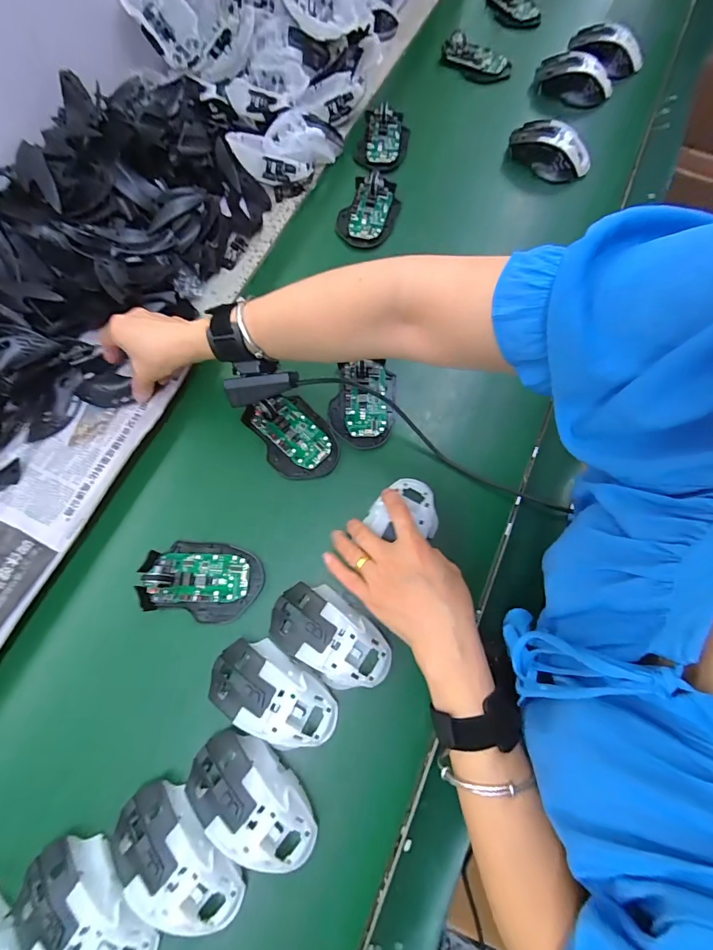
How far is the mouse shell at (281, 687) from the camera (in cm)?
36.0
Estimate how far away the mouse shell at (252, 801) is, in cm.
33.3
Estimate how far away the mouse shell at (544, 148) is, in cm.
56.1
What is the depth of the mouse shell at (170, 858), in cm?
32.3
